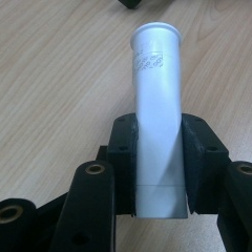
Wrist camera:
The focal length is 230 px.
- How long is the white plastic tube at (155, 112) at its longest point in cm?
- My estimate is 8.5 cm.
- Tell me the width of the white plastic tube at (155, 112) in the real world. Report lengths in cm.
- Something like 1.8 cm.
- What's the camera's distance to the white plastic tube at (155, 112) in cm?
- About 9.6 cm.
